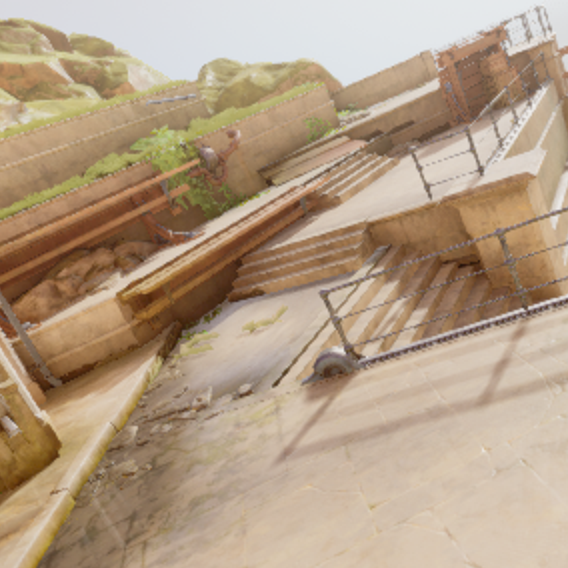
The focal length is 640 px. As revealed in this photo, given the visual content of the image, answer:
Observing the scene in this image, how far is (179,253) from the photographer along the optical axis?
43.9 feet

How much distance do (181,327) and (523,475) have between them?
335 inches

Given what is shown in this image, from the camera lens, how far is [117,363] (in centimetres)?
1158

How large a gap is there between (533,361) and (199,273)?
8078mm

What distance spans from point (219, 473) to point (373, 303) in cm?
442

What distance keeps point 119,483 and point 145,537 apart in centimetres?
146

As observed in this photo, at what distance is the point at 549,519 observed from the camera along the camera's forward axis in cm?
394

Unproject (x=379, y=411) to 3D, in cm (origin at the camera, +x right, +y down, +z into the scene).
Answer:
(96, 125, 623)

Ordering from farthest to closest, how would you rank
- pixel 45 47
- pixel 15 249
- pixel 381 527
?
pixel 45 47 → pixel 15 249 → pixel 381 527

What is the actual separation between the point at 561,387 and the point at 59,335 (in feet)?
29.5

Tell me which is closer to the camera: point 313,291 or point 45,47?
point 313,291

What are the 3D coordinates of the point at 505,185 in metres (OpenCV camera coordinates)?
(3.50, -1.55, 9.74)

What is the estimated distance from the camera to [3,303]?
1122 cm

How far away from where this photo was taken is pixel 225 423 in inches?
300

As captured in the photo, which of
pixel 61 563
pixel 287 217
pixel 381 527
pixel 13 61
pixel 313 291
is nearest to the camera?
pixel 381 527

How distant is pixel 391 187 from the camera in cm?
1419

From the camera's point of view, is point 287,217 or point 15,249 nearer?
point 15,249

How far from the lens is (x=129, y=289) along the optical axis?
1182cm

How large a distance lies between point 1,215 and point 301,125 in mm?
8814

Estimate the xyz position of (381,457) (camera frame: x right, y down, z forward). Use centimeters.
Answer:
(86, 150, 547)

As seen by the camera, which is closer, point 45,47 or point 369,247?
point 369,247

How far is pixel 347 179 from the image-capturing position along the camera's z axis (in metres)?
15.8

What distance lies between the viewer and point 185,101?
19.1 meters
